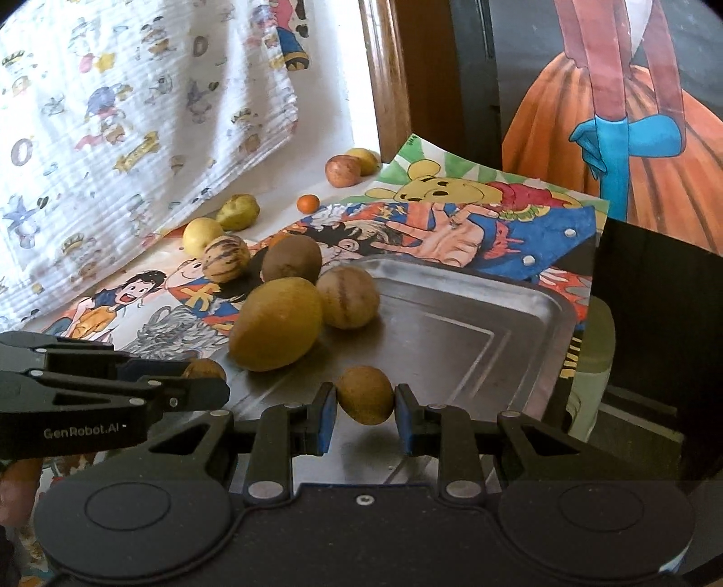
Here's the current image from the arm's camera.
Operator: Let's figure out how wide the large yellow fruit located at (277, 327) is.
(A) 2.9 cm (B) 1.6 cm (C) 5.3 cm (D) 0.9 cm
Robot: (C) 5.3 cm
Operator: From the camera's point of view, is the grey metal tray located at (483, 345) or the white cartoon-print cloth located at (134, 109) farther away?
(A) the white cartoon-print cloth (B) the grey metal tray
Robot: (A) the white cartoon-print cloth
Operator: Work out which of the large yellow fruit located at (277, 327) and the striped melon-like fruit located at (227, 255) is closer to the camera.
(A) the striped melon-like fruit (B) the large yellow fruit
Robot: (B) the large yellow fruit
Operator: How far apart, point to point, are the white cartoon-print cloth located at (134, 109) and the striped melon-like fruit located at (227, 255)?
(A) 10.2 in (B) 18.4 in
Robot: (A) 10.2 in
